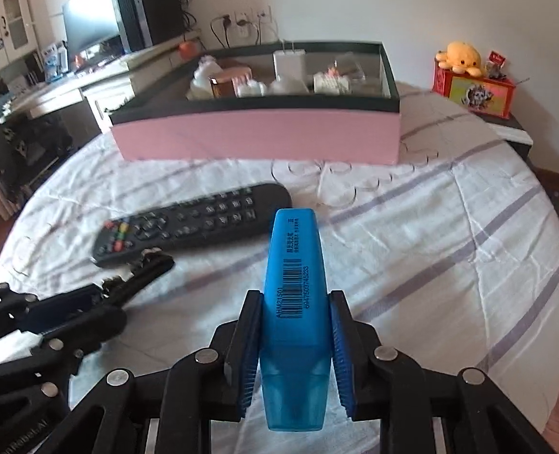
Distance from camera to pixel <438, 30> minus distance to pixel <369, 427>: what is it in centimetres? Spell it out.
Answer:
eighty-three centimetres
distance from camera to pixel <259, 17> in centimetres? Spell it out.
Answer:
one hundred eleven centimetres
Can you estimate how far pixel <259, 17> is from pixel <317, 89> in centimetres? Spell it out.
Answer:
one hundred thirteen centimetres
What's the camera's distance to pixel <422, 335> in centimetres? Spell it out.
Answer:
twelve centimetres
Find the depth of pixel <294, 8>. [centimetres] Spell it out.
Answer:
one hundred five centimetres
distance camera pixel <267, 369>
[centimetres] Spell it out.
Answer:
nine centimetres
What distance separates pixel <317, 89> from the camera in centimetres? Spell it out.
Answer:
thirty-two centimetres
